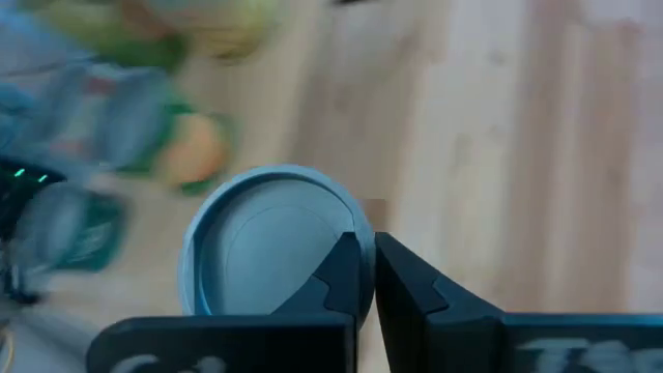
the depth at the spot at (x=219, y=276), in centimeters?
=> The camera is 11.0 centimeters from the spot at (x=219, y=276).
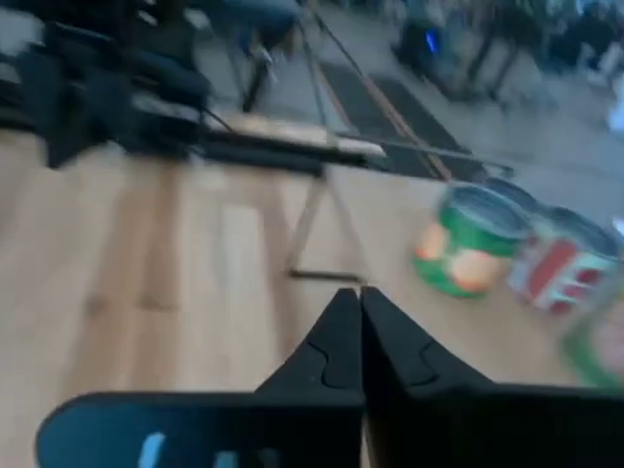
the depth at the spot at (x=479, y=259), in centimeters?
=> The camera is 27.7 centimeters from the spot at (x=479, y=259).
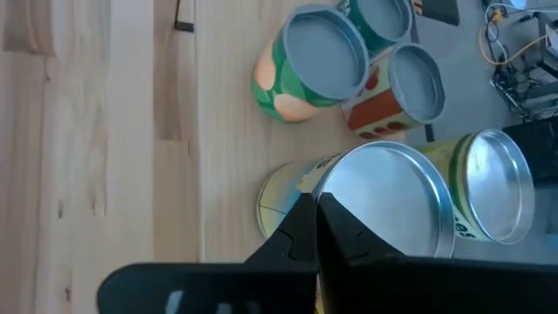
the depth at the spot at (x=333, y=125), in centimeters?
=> The camera is 23.6 centimeters from the spot at (x=333, y=125).
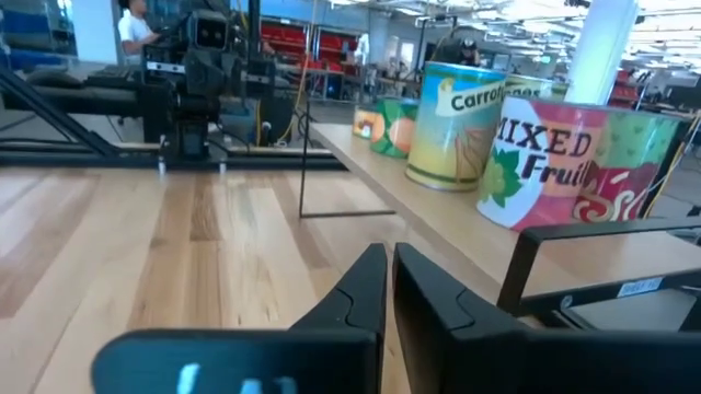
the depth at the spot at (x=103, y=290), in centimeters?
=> The camera is 34.5 centimeters from the spot at (x=103, y=290).
